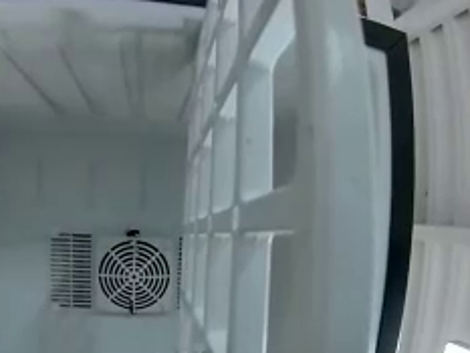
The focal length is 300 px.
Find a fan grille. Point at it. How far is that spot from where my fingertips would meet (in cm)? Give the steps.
Where the fingertips would meet: pixel (228, 352), depth ≈ 11.0 cm
Fan grille: pixel (134, 273), depth ≈ 32.3 cm
Forward = object depth − fingertip depth = 32.3 − 11.0 = 21.3 cm
Right of the fingertips ≈ -8.8 cm
Down from the fingertips ≈ 1.2 cm
Straight-line distance = √(forward² + right² + down²) = √(21.3² + (-8.8)² + 1.2²) = 23.1 cm
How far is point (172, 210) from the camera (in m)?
0.319
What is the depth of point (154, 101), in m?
0.245
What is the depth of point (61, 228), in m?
0.308
